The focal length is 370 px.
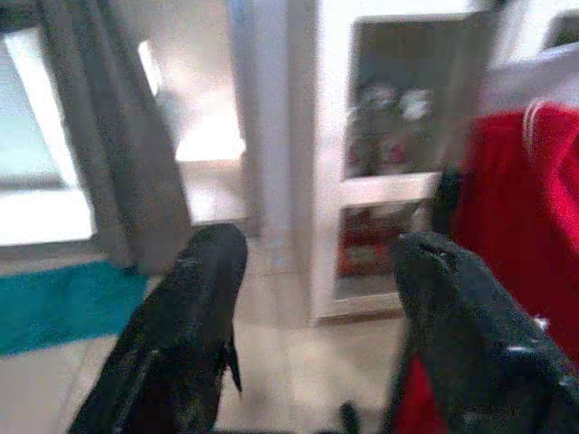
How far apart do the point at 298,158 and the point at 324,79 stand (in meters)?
0.310

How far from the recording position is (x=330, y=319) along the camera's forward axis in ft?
3.369

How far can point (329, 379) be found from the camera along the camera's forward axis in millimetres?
891

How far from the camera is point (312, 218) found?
83.9cm

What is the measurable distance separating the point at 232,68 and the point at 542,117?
91.0 cm

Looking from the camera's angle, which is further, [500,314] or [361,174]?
[361,174]

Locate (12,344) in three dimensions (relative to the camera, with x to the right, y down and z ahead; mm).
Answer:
(-758, 347, 989)

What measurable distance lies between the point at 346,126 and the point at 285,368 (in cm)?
60.0

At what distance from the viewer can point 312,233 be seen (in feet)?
2.818

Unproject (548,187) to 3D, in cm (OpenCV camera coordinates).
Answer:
(16.6, -1.9, 23.5)

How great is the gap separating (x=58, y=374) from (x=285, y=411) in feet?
1.899

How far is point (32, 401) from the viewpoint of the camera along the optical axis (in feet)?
2.835

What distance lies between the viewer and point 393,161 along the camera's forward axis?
2.724 feet

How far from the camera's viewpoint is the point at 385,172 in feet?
2.718

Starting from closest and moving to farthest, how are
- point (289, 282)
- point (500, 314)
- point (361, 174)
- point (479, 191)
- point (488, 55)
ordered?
point (500, 314)
point (479, 191)
point (488, 55)
point (361, 174)
point (289, 282)

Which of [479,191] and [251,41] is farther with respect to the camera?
[251,41]

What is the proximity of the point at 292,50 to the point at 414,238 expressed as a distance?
86.0 cm

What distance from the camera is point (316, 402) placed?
846mm

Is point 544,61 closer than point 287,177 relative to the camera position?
Yes

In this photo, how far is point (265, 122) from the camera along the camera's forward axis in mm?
1068

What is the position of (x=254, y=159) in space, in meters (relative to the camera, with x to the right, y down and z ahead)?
(-0.119, -0.181, 1.174)

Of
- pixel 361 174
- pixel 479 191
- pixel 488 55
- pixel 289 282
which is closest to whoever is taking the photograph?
pixel 479 191

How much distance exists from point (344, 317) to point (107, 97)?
2.695 feet
